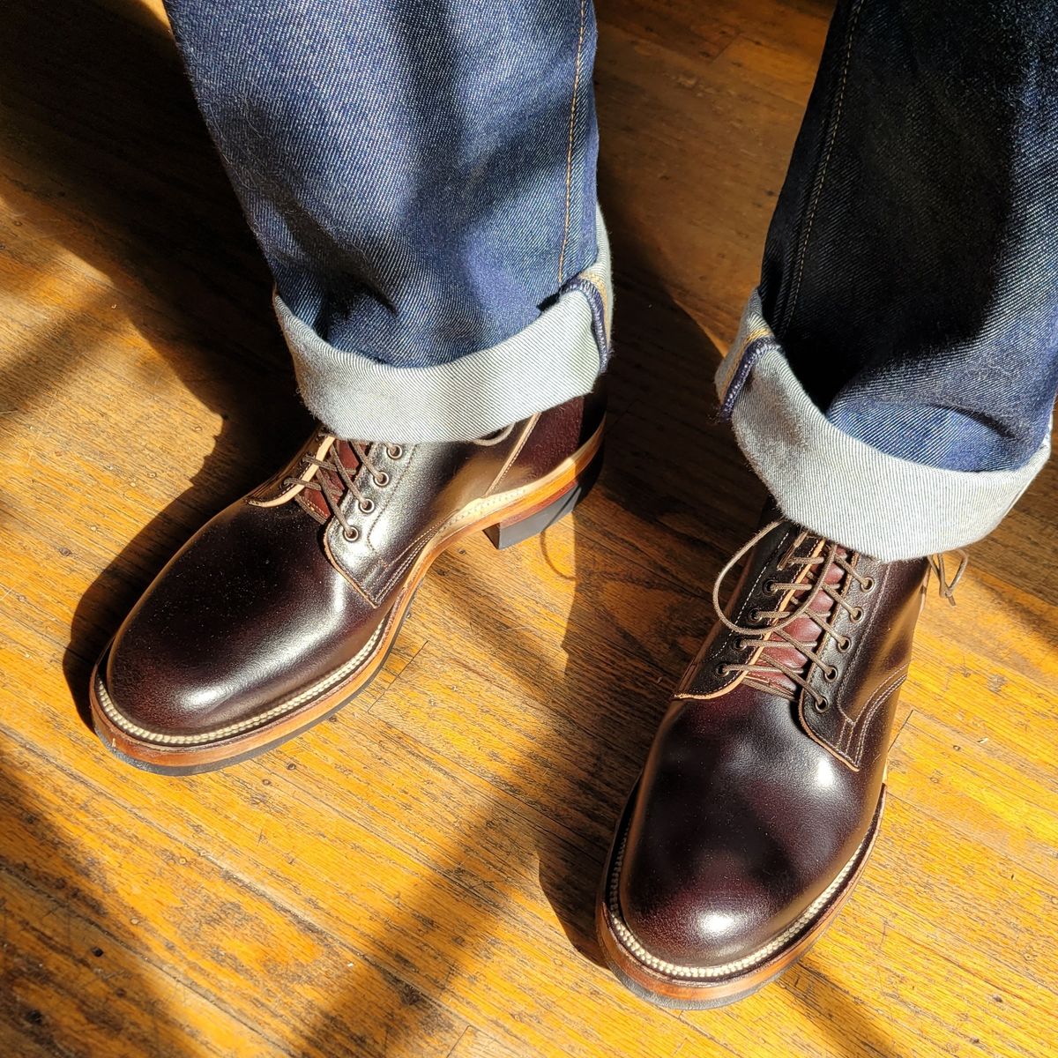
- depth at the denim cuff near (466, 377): 26.0 in
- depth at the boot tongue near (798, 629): 26.0 in
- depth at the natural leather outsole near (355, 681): 27.2 in
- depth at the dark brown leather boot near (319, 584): 26.8 in
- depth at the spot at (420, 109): 23.2 in
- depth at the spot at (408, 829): 26.2 in
